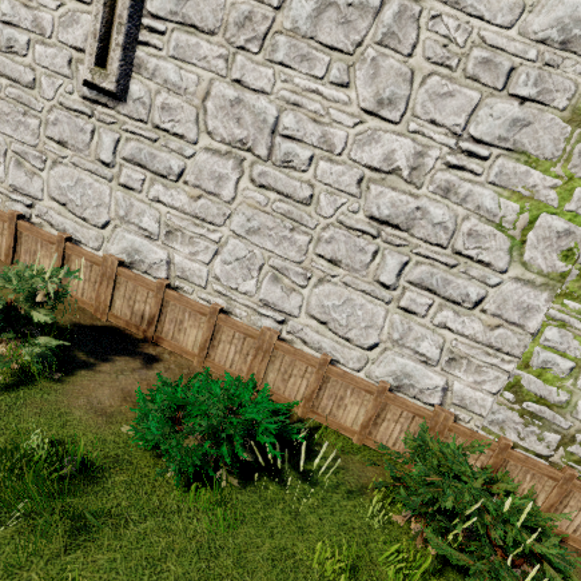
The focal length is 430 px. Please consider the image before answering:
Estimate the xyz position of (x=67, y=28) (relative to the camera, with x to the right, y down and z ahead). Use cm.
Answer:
(-333, -395, 749)

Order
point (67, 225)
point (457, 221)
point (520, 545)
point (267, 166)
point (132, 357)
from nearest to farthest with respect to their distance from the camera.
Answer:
1. point (520, 545)
2. point (457, 221)
3. point (267, 166)
4. point (132, 357)
5. point (67, 225)

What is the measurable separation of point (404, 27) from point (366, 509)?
6313 mm

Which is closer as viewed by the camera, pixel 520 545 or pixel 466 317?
pixel 520 545

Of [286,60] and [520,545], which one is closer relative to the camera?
[520,545]

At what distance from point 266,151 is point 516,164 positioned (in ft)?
11.6

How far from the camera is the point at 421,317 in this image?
6.23 metres

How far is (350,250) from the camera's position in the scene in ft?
21.2

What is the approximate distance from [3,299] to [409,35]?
20.9 ft

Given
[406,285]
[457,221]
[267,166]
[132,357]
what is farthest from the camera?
[132,357]

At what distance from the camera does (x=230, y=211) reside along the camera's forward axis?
7.04 meters

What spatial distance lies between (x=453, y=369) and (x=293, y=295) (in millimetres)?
2752

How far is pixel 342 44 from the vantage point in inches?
239

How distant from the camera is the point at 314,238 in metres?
6.62

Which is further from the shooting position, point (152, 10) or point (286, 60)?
point (152, 10)

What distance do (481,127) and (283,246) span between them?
3.23 meters

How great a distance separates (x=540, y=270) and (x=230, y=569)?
5.26 m

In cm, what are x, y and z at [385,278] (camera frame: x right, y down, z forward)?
(146, -16, 633)

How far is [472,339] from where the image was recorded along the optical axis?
19.7 feet

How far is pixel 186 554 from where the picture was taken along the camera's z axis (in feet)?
13.3

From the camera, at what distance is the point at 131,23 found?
7009mm

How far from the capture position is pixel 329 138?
20.7ft

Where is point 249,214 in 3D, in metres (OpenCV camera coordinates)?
(-0.59, -1.15, 6.94)
